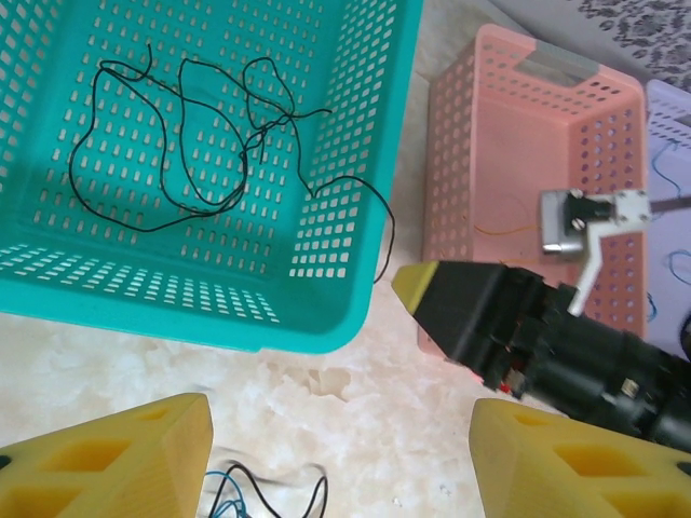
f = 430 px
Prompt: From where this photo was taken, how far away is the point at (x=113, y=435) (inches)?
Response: 2.8 in

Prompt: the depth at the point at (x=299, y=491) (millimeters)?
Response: 349 mm

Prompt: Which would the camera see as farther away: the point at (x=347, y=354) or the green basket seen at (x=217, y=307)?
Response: the point at (x=347, y=354)

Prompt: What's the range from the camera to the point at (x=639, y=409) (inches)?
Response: 7.6 in

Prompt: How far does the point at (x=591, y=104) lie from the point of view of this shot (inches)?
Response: 17.7 in

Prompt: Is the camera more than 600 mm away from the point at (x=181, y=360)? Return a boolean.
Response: false

